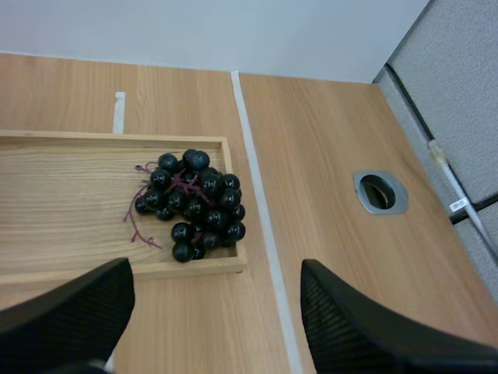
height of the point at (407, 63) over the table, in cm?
Relative to the table, the height of the point at (407, 63) is 6.9 cm.
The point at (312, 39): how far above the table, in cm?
The point at (312, 39) is 7.1 cm above the table.
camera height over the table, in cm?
The camera is 30.8 cm above the table.
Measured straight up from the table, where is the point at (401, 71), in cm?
Relative to the table, the height of the point at (401, 71) is 5.4 cm.
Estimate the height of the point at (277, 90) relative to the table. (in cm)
Measured up from the table, the point at (277, 90) is at 0.0 cm.
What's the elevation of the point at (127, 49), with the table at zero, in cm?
Measured up from the table, the point at (127, 49) is at 2.3 cm.
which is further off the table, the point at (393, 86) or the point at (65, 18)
Of the point at (393, 86) and the point at (65, 18), the point at (65, 18) is higher.
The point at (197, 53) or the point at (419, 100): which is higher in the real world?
Of the point at (197, 53) and the point at (419, 100), the point at (419, 100) is higher.
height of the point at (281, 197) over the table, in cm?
Relative to the table, the height of the point at (281, 197) is 0.0 cm.
